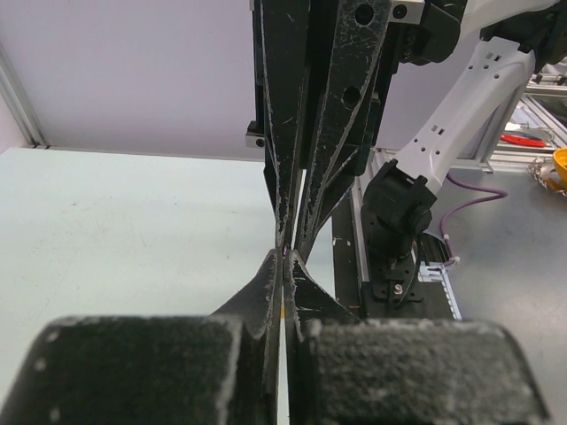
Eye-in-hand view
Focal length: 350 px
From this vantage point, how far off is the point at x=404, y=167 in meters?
Approx. 0.452 m
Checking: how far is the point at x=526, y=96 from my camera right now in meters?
Approx. 1.096 m
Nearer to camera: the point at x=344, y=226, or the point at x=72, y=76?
The point at x=344, y=226
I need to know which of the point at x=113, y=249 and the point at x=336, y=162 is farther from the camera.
The point at x=113, y=249
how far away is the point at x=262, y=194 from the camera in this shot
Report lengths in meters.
Approx. 0.663 m
